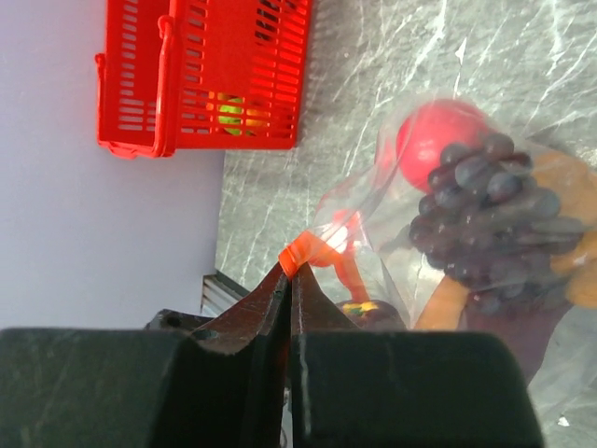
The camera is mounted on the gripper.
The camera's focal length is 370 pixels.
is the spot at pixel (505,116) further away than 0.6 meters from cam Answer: no
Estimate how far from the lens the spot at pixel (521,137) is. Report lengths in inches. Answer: 14.0
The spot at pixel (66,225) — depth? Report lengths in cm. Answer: 65.7
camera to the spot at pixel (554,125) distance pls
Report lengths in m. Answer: 0.336
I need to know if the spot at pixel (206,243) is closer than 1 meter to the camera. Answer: yes
